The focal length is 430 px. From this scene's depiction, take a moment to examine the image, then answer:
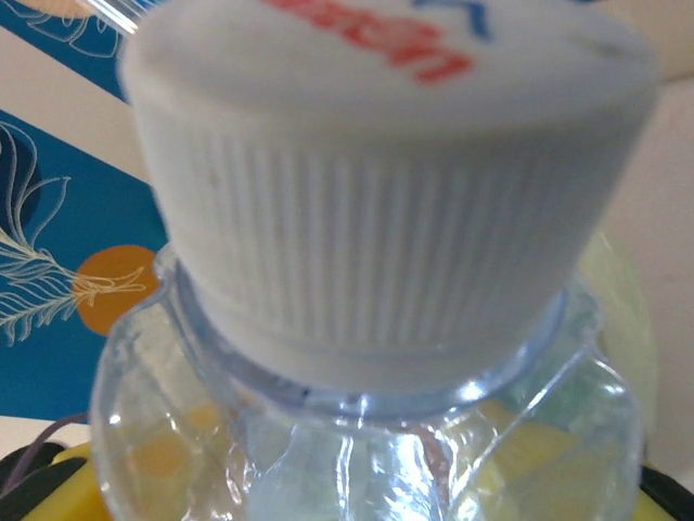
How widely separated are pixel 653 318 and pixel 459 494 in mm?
454

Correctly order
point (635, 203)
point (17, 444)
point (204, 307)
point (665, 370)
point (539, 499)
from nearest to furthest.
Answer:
point (539, 499), point (204, 307), point (665, 370), point (635, 203), point (17, 444)

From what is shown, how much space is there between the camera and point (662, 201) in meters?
0.456

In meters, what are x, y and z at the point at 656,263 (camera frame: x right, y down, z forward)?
(0.323, 0.003, 0.437)

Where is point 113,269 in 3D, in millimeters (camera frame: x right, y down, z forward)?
(-393, 16, 719)

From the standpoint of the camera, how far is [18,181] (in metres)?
0.623

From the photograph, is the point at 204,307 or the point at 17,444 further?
the point at 17,444

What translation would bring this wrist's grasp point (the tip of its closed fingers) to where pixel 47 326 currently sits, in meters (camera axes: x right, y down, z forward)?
(-0.464, 0.069, 0.562)

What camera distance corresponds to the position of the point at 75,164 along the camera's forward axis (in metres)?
0.672

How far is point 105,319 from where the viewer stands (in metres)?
0.714

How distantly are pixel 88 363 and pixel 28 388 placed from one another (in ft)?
0.276

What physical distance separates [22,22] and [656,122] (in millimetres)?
860

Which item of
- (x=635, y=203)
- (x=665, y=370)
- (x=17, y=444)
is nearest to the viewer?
(x=665, y=370)

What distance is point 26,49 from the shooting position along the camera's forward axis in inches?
24.39

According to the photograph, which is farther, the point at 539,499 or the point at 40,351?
the point at 40,351

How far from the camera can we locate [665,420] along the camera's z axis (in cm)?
38.4

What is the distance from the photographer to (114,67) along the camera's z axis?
702mm

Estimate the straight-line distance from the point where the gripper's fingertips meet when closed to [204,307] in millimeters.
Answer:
174

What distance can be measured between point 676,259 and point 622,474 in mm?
472

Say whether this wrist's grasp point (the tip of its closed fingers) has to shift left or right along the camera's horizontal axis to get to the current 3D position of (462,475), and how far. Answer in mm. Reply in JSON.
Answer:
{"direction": "right", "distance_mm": 18}

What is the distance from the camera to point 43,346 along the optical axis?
25.77 inches

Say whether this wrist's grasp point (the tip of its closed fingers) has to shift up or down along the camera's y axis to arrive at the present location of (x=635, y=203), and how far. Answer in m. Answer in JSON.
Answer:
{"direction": "up", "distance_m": 0.097}

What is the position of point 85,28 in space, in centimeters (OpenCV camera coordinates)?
(-41.2, -36.7, 66.9)

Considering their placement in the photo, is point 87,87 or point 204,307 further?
point 87,87

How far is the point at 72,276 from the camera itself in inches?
26.64

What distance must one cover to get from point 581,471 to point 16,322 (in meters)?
0.775

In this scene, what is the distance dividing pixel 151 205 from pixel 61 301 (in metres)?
0.212
